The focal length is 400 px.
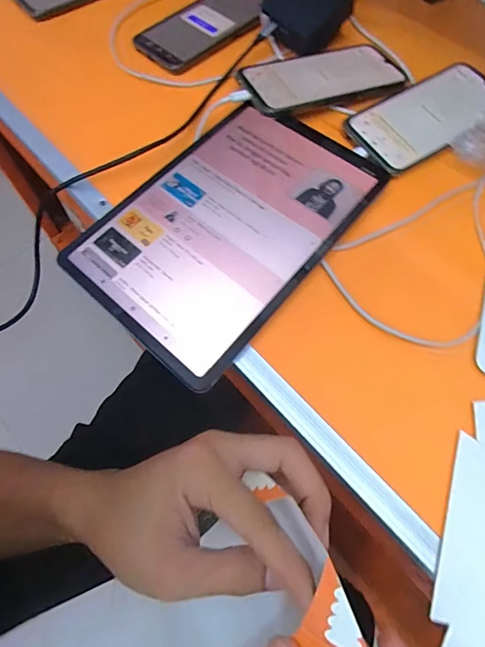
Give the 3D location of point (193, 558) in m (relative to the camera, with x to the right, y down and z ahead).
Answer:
(-0.024, 0.113, 0.216)

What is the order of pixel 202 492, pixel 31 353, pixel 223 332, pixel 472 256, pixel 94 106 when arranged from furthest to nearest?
pixel 94 106, pixel 31 353, pixel 472 256, pixel 223 332, pixel 202 492

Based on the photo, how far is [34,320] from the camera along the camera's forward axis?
26.83 inches

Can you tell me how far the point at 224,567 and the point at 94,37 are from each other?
1015 mm

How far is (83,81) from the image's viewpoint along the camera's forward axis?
1.050 m

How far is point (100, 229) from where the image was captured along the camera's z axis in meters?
0.328

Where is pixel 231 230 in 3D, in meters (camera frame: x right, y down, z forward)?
(-0.009, -0.078, 0.325)

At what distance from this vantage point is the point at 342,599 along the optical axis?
0.195 m

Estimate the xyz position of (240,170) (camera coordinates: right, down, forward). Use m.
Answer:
(-0.002, -0.140, 0.350)

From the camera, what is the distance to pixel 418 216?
0.349 m

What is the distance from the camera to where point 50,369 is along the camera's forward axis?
685 mm

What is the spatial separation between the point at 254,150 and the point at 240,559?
0.309 m

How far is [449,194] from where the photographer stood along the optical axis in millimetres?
356

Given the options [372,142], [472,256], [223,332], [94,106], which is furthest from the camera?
[94,106]

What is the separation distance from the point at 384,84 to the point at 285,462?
38.4 centimetres

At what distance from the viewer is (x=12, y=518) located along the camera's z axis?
11.48 inches

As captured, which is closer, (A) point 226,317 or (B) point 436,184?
(A) point 226,317

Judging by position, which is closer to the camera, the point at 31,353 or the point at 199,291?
the point at 199,291

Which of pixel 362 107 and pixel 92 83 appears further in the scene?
pixel 92 83

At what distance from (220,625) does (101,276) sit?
0.262 m

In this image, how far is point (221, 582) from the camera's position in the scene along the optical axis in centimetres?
21.5

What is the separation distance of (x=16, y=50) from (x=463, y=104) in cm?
108.4

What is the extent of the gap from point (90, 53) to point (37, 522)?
103.4 centimetres
